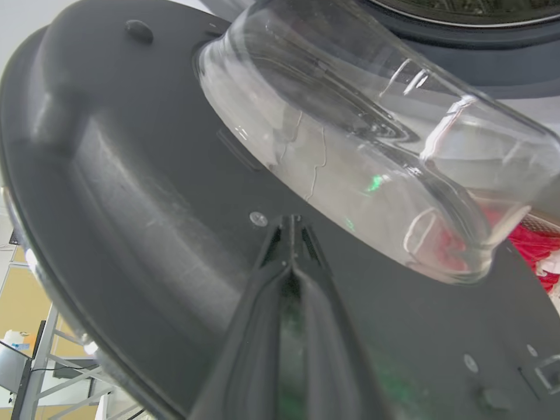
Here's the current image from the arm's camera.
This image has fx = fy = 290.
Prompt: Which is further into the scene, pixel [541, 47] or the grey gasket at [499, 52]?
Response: the grey gasket at [499, 52]

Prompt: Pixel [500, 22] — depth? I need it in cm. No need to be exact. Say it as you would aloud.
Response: thirty-one centimetres

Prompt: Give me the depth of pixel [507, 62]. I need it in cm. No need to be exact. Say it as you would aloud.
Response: twenty-nine centimetres

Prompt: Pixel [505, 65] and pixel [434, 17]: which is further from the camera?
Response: pixel [434, 17]

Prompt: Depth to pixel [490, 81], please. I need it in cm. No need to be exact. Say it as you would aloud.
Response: thirty-one centimetres

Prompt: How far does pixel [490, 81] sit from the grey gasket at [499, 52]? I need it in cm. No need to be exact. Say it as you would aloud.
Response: three centimetres

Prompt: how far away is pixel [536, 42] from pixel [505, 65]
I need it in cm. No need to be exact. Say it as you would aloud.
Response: three centimetres

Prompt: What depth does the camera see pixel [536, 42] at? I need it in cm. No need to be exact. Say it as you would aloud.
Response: twenty-six centimetres

